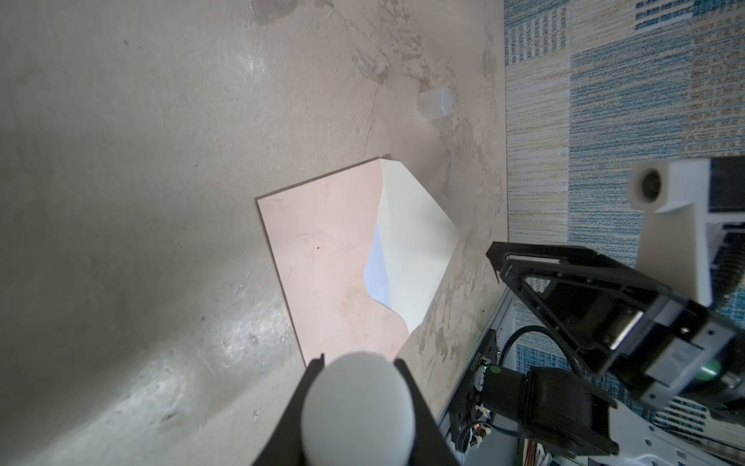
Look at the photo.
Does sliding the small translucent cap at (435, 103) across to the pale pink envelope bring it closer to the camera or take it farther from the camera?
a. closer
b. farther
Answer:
a
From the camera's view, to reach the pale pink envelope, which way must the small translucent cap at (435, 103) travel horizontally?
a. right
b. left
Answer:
b
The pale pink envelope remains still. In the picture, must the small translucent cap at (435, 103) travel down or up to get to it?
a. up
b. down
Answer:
b
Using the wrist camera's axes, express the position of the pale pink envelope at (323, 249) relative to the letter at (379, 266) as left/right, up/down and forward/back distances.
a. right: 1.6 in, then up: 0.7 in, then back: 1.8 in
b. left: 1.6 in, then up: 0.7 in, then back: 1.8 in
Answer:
b
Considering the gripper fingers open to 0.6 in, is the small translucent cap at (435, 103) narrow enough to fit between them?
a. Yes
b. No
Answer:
b
